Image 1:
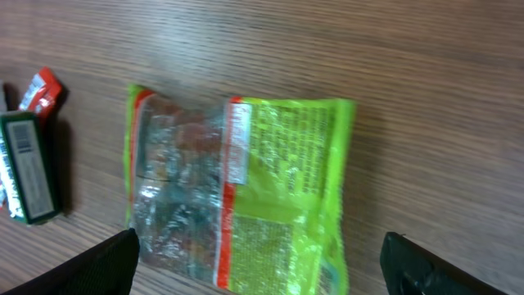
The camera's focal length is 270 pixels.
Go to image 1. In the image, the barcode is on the left.
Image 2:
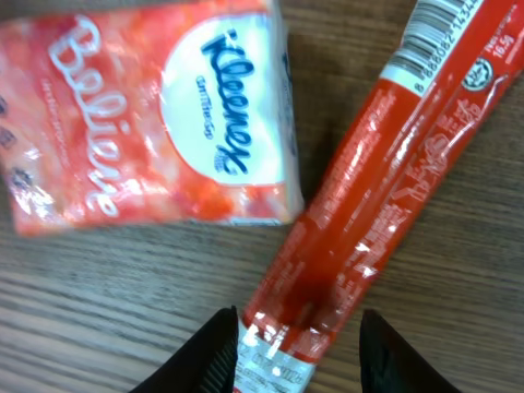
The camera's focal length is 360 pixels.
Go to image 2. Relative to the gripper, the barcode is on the right.
